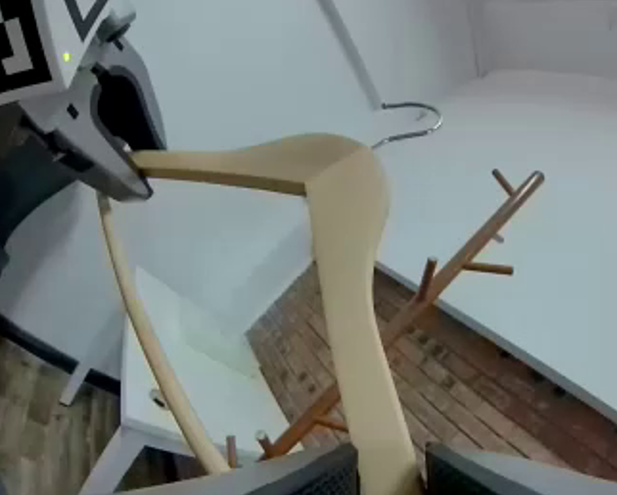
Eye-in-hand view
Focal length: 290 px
The range from the camera to the point at x=531, y=227 is 705 mm.
The distance between the lens and the point at x=248, y=380 is 1070 mm.
The front-to-back separation from the point at x=443, y=246 back to the point at x=320, y=363 is 179 mm.
The distance from the camera to the point at x=269, y=152 is 165 mm.
In terms of distance to the camera, between the point at x=251, y=179 and the point at x=234, y=87 the larger belongs to the point at x=234, y=87.
